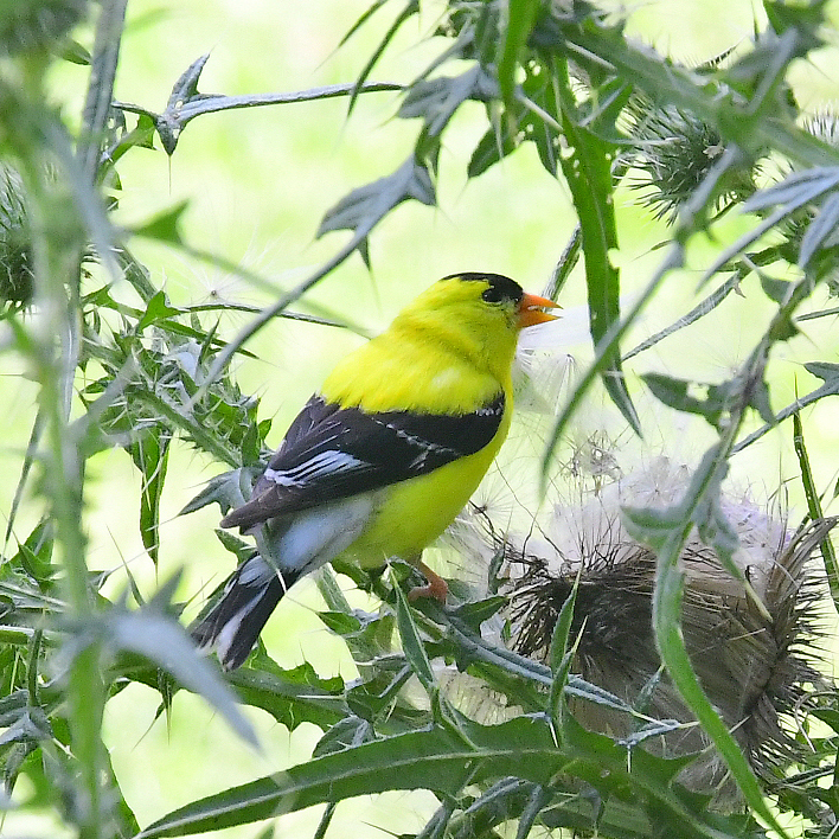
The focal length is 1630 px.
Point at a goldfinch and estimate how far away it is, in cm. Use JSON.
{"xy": [380, 450], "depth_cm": 43.2}
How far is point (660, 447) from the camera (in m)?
0.384
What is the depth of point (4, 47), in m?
0.211
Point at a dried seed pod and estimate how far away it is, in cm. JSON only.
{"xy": [711, 622], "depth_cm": 35.0}
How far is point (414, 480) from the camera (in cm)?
43.0
